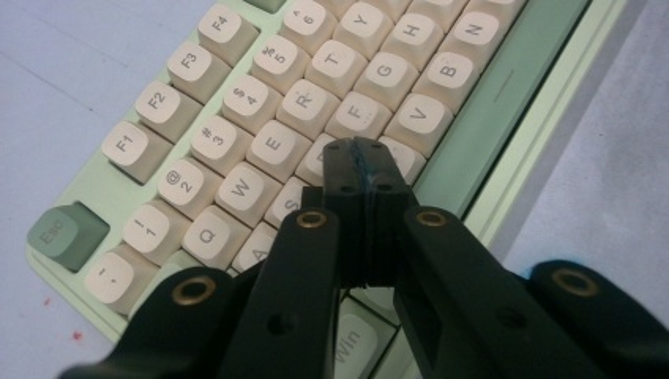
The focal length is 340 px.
What's the distance from my viewpoint to the keyboard at pixel (237, 119)? Reply in plain English.
About 122 millimeters.

How far off is the keyboard at pixel (237, 119) from the spot at (218, 256)? Reply in plain English.
approx 49 millimeters

Can you tell me which is farther away, the spot at (289, 38) or the spot at (38, 29)? Reply in plain English.
the spot at (38, 29)

What's the depth of the spot at (54, 305) in this frame? Reply in plain English.
149 millimeters or so.

